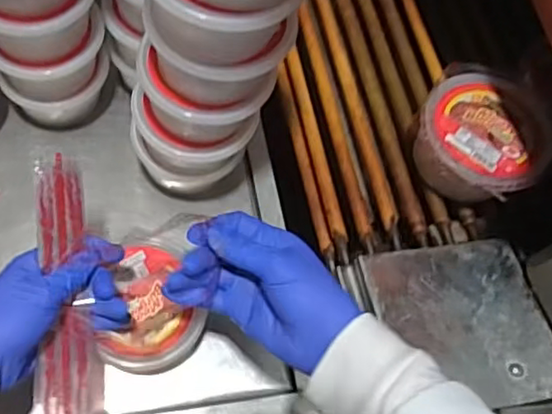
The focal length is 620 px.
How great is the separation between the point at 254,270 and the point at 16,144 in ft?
1.17

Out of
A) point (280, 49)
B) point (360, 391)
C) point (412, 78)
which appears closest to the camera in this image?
point (360, 391)

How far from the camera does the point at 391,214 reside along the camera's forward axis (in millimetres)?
620

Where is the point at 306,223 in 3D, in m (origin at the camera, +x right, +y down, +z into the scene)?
(0.029, 0.016, 0.673)

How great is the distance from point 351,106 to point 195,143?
0.614ft

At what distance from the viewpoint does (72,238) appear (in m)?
0.48

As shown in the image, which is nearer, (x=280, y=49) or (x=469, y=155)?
(x=280, y=49)

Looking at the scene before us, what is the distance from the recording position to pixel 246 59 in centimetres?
46.7

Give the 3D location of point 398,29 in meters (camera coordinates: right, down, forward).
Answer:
(0.139, -0.207, 0.727)

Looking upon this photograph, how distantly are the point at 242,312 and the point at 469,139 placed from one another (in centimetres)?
26.7

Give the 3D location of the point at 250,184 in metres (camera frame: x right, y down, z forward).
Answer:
(-0.031, -0.027, 0.696)

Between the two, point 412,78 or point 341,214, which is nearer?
point 341,214

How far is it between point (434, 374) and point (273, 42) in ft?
0.84

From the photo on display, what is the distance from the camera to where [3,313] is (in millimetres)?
429

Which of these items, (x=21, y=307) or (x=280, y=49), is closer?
(x=21, y=307)

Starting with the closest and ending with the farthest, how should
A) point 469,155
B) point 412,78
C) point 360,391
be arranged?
point 360,391 → point 469,155 → point 412,78

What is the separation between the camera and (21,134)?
660 millimetres

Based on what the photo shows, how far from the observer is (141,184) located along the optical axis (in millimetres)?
673

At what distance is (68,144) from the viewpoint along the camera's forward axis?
2.167ft

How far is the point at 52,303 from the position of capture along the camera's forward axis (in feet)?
1.45

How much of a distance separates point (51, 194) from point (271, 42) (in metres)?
0.21

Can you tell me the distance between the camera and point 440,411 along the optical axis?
0.40 metres

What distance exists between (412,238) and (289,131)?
0.565ft
